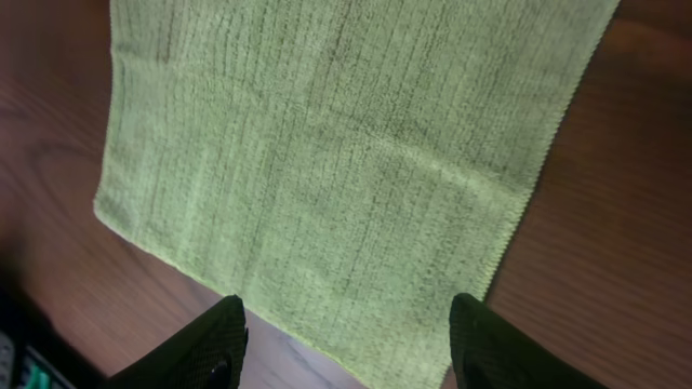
The sideways and vertical offset from the gripper's axis to the cloth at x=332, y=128 is 7 millimeters left and 19 millimeters up.
The cloth sits 212 millimeters from the camera.
